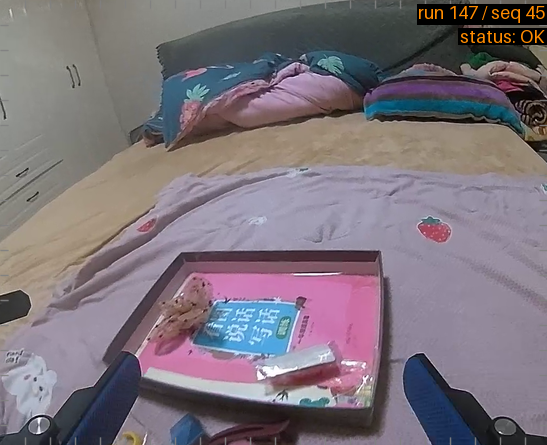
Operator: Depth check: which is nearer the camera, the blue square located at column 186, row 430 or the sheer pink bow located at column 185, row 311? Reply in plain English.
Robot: The blue square is nearer the lens.
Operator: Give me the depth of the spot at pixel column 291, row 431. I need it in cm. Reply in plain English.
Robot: 25.5 cm, roughly.
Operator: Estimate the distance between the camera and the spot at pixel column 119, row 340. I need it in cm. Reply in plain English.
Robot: About 35.8 cm from the camera.
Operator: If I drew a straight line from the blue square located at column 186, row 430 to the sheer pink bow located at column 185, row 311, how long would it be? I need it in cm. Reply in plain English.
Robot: ~17.2 cm
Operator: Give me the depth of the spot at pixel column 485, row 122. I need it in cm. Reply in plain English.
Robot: The spot at pixel column 485, row 122 sits about 100.3 cm away.
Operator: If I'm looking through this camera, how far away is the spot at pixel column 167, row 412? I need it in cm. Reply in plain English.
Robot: It's 29.2 cm away.
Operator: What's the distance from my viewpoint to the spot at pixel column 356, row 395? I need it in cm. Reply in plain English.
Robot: About 27.3 cm from the camera.
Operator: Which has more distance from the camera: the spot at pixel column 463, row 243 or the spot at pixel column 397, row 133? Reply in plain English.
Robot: The spot at pixel column 397, row 133 is deeper.
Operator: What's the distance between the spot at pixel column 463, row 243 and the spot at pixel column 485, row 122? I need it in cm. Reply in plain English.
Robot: I'd say 87.1 cm.
